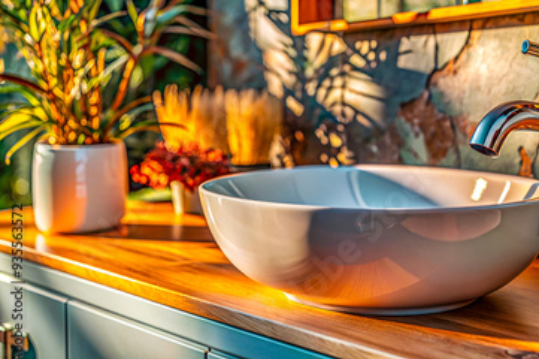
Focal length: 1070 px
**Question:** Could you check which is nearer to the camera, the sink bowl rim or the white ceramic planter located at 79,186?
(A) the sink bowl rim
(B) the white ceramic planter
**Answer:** (A)

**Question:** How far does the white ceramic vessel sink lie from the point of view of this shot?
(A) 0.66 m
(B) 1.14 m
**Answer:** (B)

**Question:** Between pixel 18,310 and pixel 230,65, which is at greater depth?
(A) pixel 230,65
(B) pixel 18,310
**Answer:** (A)

